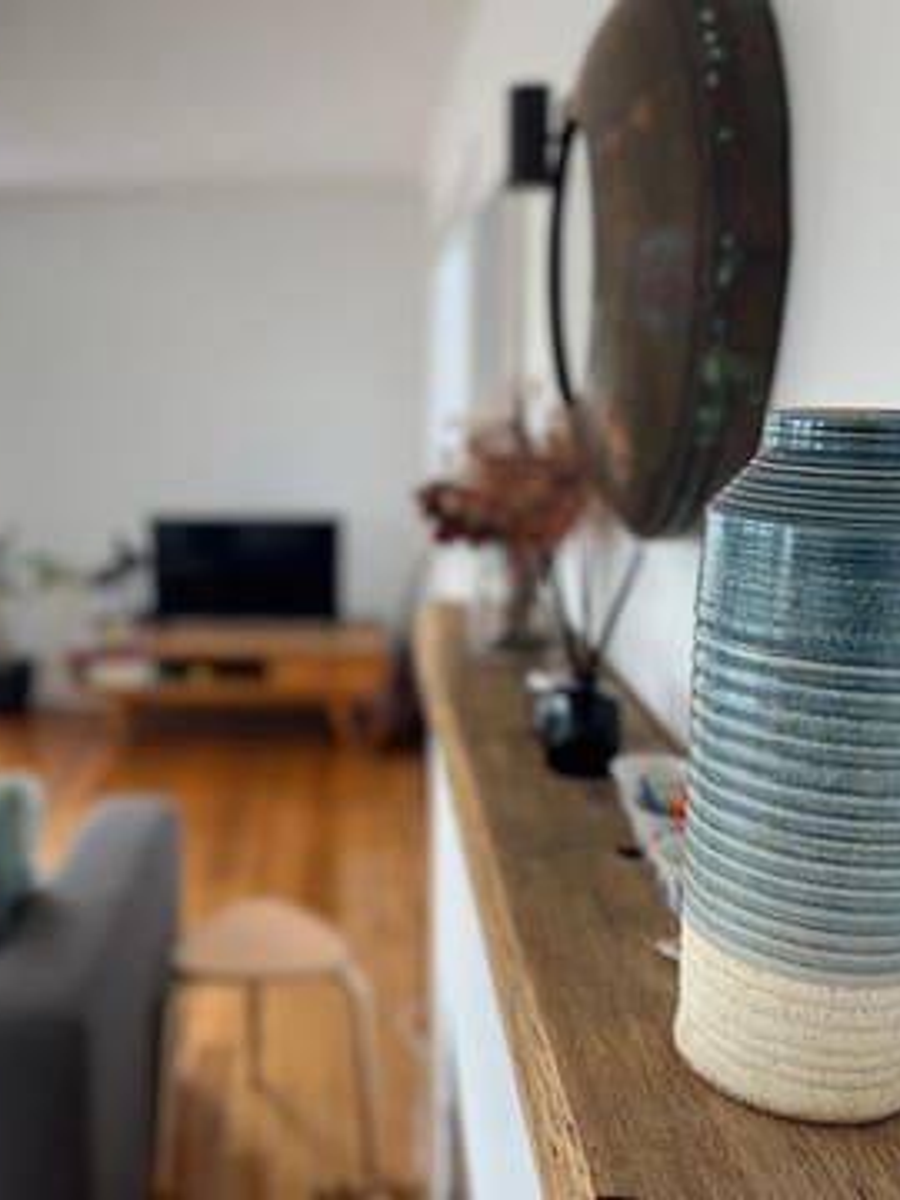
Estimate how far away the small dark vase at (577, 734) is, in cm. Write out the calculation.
Opposite edges: (579, 677), (578, 778)
Actual size ≈ 9.3 cm
Apparent size = √((579 − 578)² + (778 − 677)²) = 101 px
Focal length ≈ 1170 px
Distance from the camera = focal length × actual size ÷ apparent size = 1170 × 9.3 ÷ 101 = 107.7 cm
